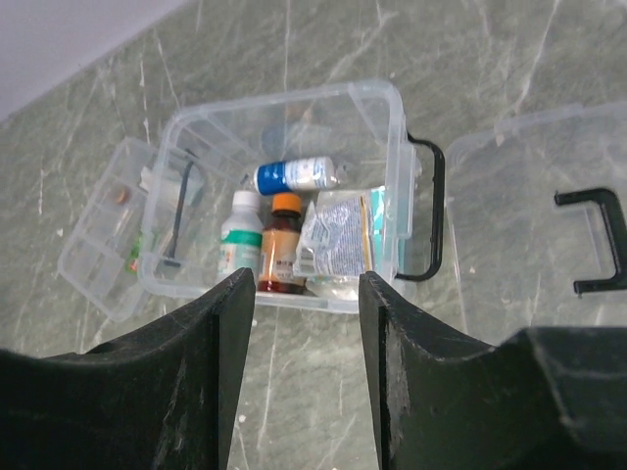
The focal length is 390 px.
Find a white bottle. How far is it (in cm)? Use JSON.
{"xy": [242, 229], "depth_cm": 38.4}
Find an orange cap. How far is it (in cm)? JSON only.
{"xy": [286, 201], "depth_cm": 38.0}
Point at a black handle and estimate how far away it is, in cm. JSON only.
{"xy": [438, 157], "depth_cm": 29.4}
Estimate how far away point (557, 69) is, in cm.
34.5
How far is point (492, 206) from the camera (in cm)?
34.0
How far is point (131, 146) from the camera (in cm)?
53.4
